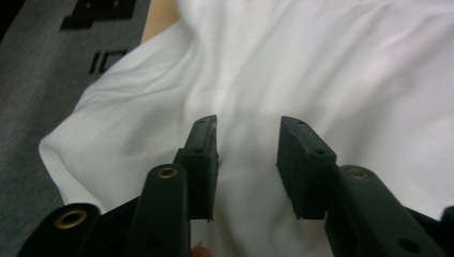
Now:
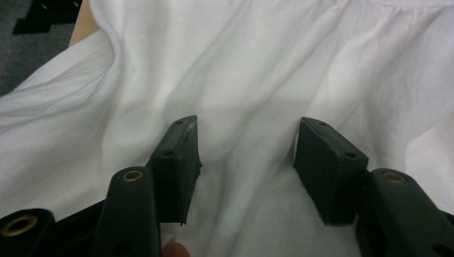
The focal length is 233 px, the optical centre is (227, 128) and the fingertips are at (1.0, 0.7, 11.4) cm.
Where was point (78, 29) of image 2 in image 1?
[150, 25]
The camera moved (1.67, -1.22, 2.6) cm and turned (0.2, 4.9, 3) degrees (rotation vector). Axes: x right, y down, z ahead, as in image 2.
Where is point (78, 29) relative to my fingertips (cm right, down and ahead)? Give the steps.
Match in image 1: (150, 25)
Lens distortion: small
With the camera's turn undone = (150, 25) rotated by (-0.2, -4.9, -3) degrees = (122, 27)
Disparity in x = 122 - 78 = 44 px
Pixels from centre = 122 - 227 = -105 px
Depth = (focal length · move right - pixels from centre · move ahead) / disparity = (233 · 1.67 - (-105) · 2.6) / 44 = (389.11 - (-273)) / 44 = 662.11 / 44 = 15.0 cm
Right of the camera ≈ -9.7 cm
Down from the camera ≈ -6.5 cm
From the fingertips = (right, down, depth) - fingertips = (-9.7, -6.5, 15.0) - (1.0, 0.7, 11.4) = (-10.7, -7.2, 3.6) cm
Would closing now pinch that exact spot? no
